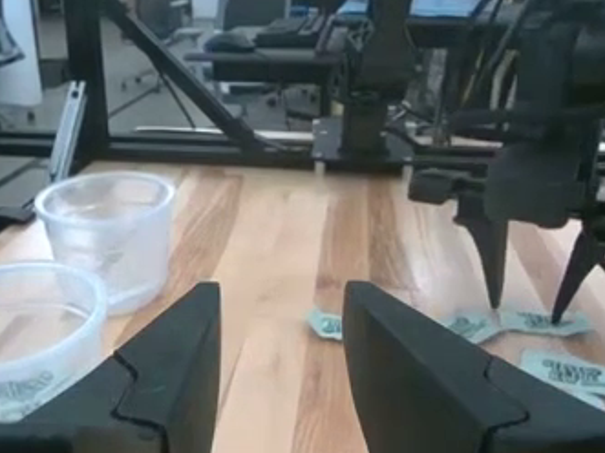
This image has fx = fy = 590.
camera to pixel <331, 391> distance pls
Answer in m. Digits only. 0.378
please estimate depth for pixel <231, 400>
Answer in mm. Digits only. 365
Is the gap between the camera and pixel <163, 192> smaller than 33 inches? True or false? True
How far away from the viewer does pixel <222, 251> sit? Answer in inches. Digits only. 21.6
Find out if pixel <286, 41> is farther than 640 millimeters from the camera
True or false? True
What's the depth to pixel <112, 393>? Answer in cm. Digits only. 6.4
